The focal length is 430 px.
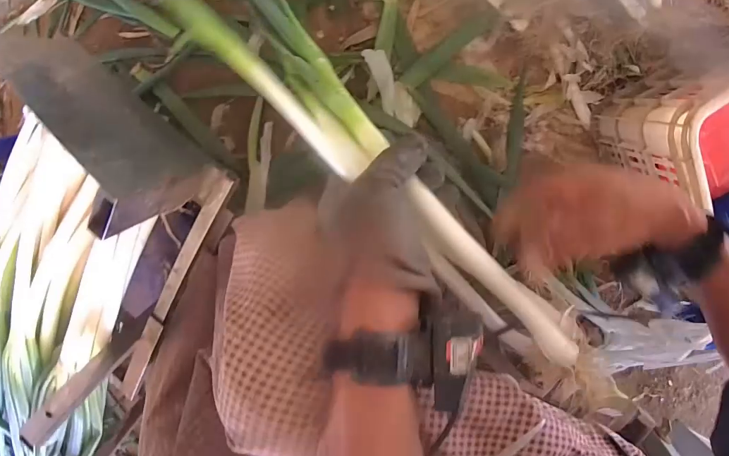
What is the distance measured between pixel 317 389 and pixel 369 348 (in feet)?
0.19

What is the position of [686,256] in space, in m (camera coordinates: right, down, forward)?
(0.237, 0.028, 0.256)

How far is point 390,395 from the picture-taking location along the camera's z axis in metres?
0.26

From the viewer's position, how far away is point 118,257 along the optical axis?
0.41m

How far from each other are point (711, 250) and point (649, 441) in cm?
41.5

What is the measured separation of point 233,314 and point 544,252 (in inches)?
9.29

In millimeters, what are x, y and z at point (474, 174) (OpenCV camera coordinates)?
(171, -83, 652)

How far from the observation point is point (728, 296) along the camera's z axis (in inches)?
9.43

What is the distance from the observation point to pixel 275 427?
0.28 m

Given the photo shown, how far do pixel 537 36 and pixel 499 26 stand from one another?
0.264 feet

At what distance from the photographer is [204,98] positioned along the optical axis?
68.5 cm

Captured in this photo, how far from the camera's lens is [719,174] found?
0.48m

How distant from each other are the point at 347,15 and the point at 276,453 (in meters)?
0.60

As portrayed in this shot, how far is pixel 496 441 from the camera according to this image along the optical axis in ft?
1.06

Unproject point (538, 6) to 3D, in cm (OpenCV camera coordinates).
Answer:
(24.3, -31.3, 51.8)

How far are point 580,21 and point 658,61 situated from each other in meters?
0.18

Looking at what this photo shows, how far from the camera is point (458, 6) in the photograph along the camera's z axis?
0.65 meters

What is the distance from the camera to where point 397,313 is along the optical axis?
0.916ft
